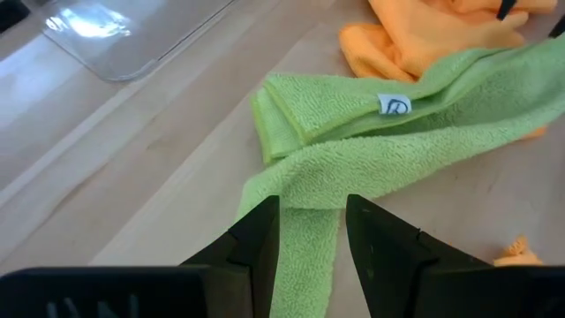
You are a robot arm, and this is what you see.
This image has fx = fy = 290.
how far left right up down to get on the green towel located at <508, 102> right 0.144 m / up 0.027 m
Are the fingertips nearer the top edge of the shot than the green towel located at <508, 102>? no
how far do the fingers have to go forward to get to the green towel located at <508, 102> 0.102 m
